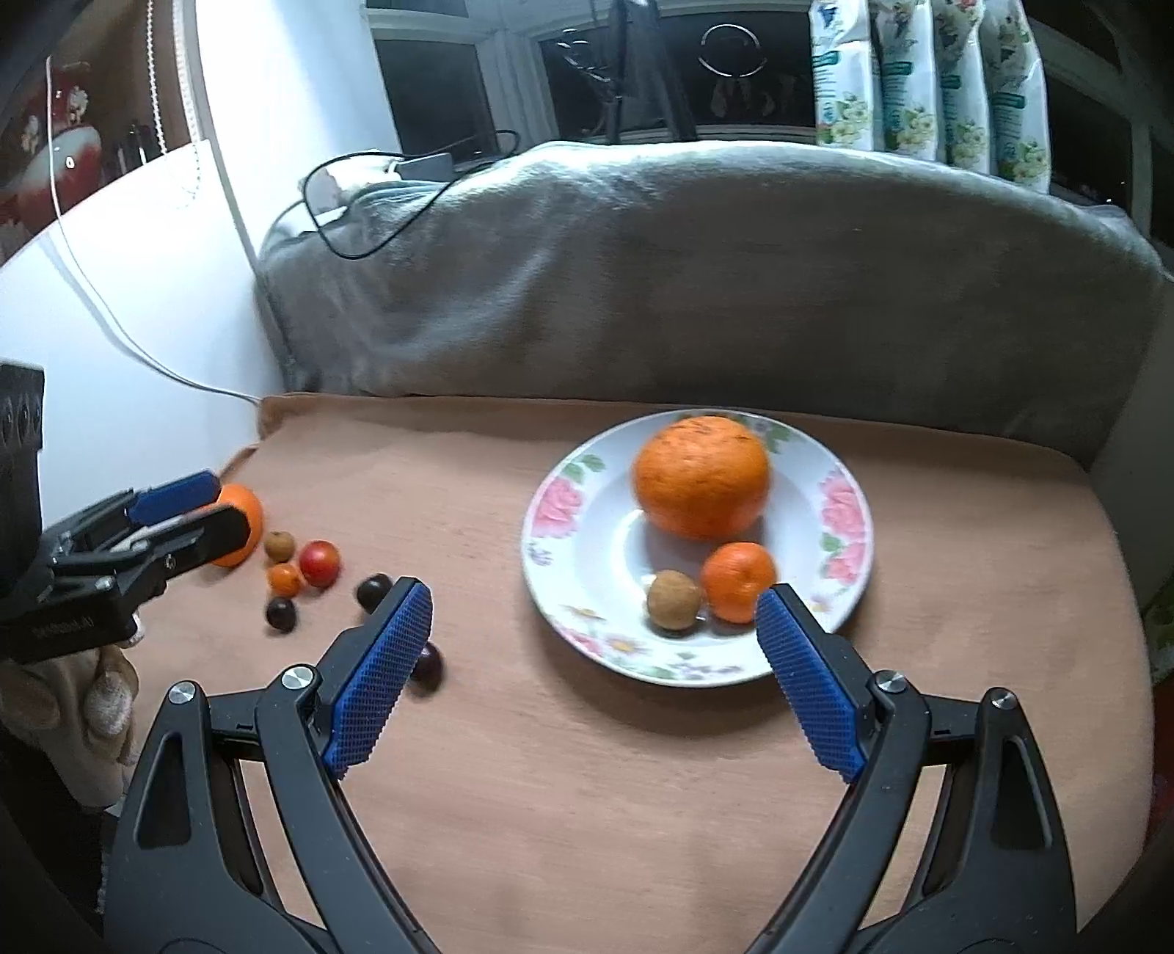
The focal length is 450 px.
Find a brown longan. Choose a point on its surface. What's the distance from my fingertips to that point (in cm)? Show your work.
Where the fingertips would meet: pixel (594, 588), depth ≈ 12.9 cm
Brown longan: pixel (672, 599), depth ≈ 19.3 cm
Ahead = object depth - fingertip depth = 19.3 - 12.9 = 6.4 cm
Right of the fingertips ≈ 3.5 cm
Down from the fingertips ≈ 2.4 cm
Total distance = √(ahead² + right² + down²) = √(6.4² + 3.5² + 2.4²) = 7.7 cm
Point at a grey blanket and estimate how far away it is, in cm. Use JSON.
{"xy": [660, 271], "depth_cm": 24.6}
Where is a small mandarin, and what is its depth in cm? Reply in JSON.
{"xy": [285, 579], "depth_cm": 26.1}
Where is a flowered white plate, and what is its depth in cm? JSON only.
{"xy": [579, 505], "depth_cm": 25.7}
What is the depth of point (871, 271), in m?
0.20
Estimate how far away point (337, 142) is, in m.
0.43
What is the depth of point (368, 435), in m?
0.39
